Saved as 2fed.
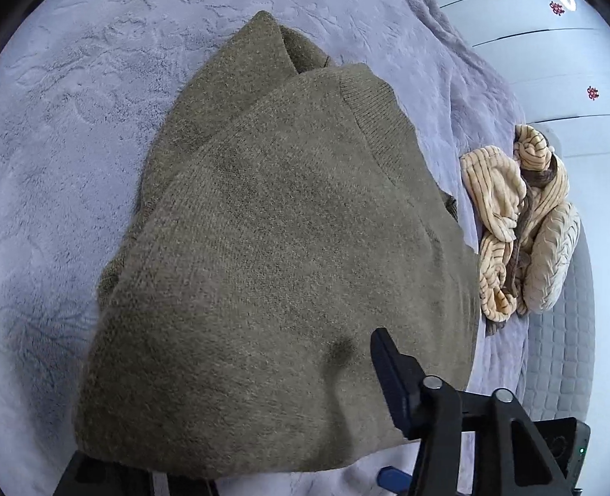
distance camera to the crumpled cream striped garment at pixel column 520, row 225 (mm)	470
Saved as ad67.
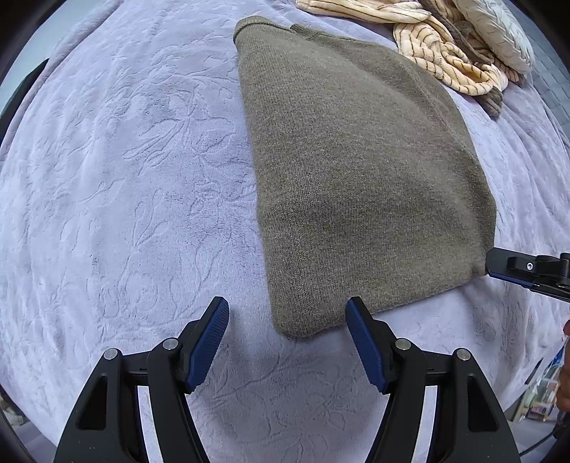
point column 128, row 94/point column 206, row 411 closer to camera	point column 206, row 411
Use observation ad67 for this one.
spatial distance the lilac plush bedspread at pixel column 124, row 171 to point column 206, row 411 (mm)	195
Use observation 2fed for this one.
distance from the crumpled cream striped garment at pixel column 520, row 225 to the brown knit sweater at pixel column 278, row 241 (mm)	664
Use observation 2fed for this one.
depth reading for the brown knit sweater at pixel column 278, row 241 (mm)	117
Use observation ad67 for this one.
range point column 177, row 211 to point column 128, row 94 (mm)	173
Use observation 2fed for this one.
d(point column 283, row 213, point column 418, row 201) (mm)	154
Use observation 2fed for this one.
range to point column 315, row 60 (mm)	140
